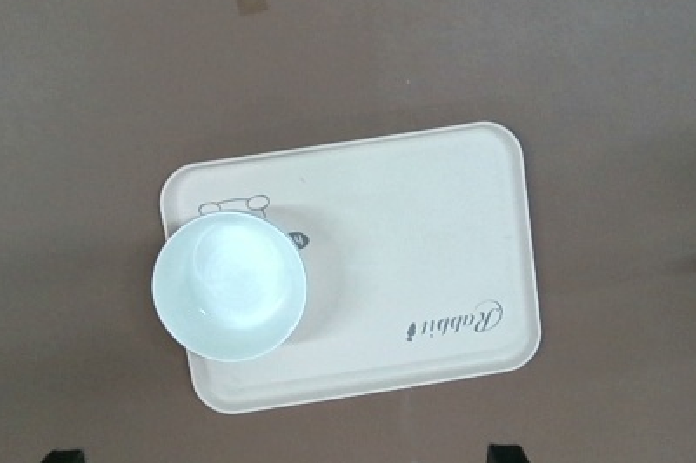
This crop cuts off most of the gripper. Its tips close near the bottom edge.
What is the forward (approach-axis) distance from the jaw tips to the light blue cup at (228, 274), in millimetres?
396
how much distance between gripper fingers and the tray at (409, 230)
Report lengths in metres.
0.423
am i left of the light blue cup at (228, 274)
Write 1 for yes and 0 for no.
0
